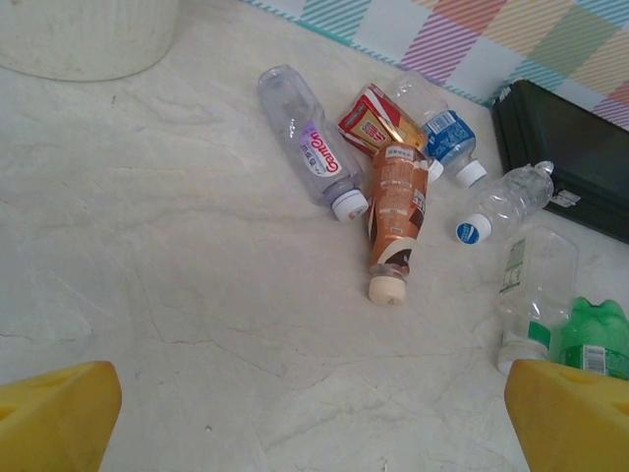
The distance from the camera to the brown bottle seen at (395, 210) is 36cm.
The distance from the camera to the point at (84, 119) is 35cm.
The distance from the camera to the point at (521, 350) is 36cm.
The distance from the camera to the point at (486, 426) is 34cm.
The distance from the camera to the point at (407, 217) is 36cm.
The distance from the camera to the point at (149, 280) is 30cm.
